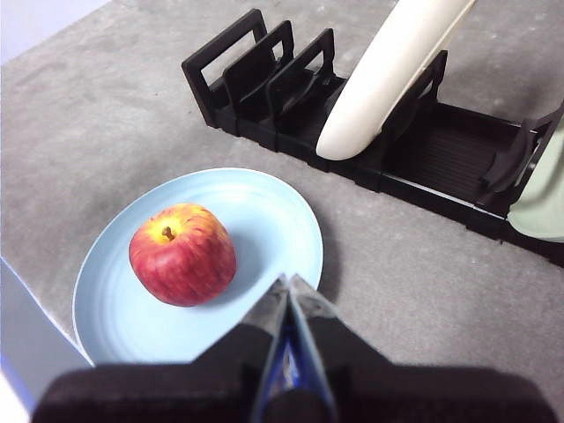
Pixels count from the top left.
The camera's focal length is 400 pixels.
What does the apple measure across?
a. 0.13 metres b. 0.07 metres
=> b.
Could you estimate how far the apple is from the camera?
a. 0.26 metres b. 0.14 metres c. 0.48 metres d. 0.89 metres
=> a.
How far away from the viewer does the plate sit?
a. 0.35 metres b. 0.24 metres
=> a.
